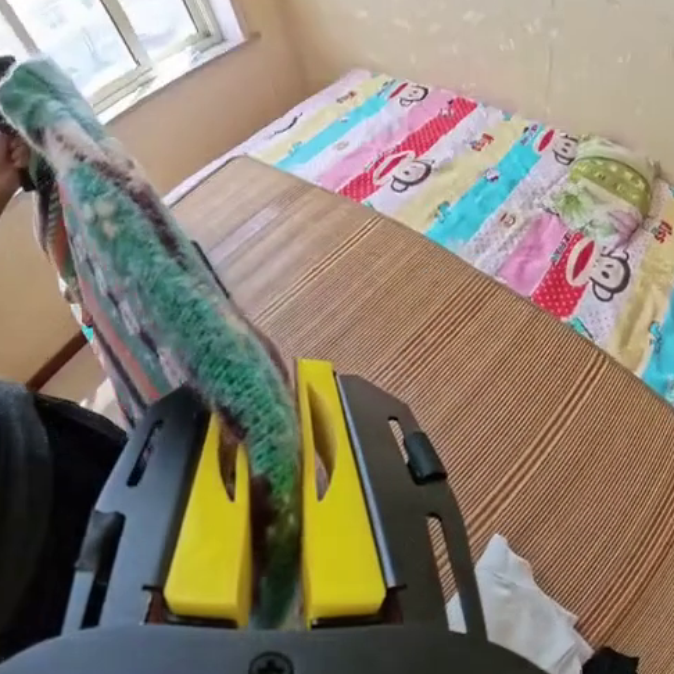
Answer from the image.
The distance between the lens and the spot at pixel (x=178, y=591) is 5.3cm.
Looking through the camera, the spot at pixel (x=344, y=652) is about 4.4cm away.
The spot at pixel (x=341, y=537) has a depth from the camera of 6.8cm.
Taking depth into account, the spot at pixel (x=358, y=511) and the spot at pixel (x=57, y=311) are 197.2cm apart.
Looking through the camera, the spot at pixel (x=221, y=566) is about 5.9cm away.
